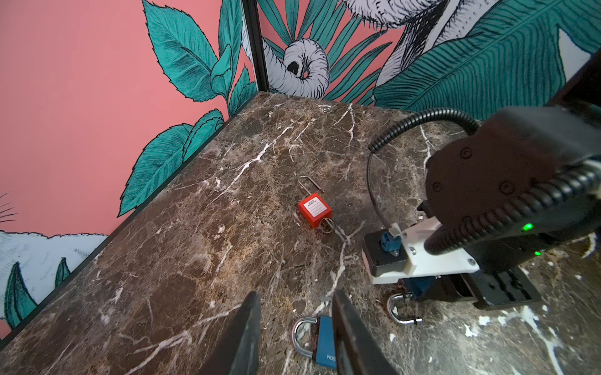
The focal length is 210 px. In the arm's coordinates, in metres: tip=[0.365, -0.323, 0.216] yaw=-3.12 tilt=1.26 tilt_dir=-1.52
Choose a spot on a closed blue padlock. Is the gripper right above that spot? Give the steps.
Closed blue padlock: pixel (324, 338)
Going straight down, the gripper lands at: (309, 366)
Gap right in the picture ≈ 0.018 m
Gap up in the picture ≈ 0.022 m
Picture right, in the arm's axes = (cos(yaw), sin(yaw)) = (cos(-3.12), sin(-3.12)) = (-1.000, -0.022)
Picture up, in the arm's axes = (-sin(yaw), cos(yaw)) = (0.022, -1.000)
Move = gap right × picture right + gap up × picture up = 0.018 × (-1.000, -0.022) + 0.022 × (0.022, -1.000) = (-0.018, -0.022) m
Target = tip + move = (0.365, -0.323) + (-0.018, -0.022) = (0.347, -0.345) m
Distance to move = √((-0.018)² + (-0.022)²) = 0.028 m
Lined up (within 0.02 m)? 0.028 ≥ 0.02, so no
